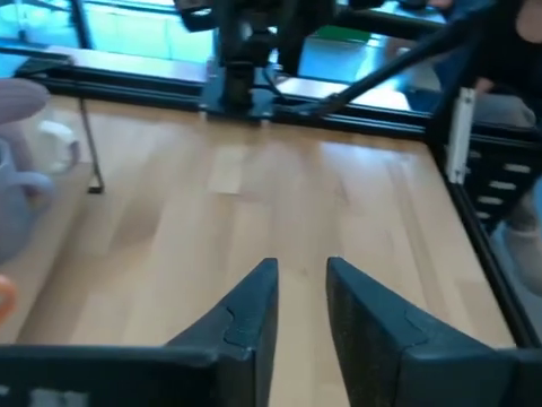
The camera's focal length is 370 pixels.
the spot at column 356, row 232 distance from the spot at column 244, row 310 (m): 0.447
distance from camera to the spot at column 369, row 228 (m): 0.509
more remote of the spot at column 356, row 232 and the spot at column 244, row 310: spot at column 356, row 232
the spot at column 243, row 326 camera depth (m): 0.064
